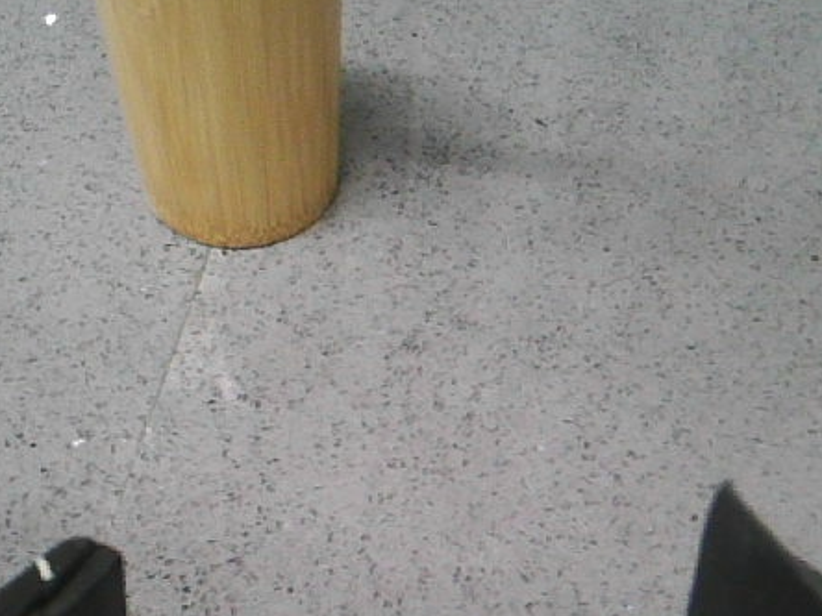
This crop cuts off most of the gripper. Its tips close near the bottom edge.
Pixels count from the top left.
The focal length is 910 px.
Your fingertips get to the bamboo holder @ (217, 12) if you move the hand 2.1 inches left, 2.7 inches up and 7.3 inches forward.
